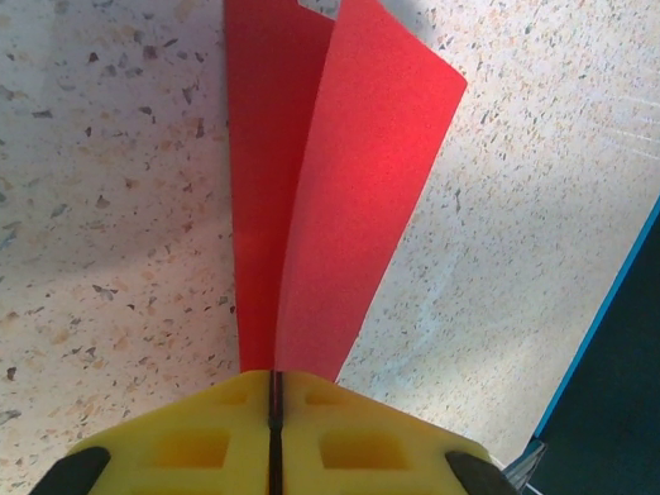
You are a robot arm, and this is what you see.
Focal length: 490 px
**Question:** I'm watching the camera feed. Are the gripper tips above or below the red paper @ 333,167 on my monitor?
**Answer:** below

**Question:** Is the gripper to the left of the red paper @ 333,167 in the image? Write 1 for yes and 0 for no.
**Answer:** 1

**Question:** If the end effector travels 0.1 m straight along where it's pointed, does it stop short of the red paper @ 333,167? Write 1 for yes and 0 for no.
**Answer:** 0

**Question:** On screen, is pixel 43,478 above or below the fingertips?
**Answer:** below

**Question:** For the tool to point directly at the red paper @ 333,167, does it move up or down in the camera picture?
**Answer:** up

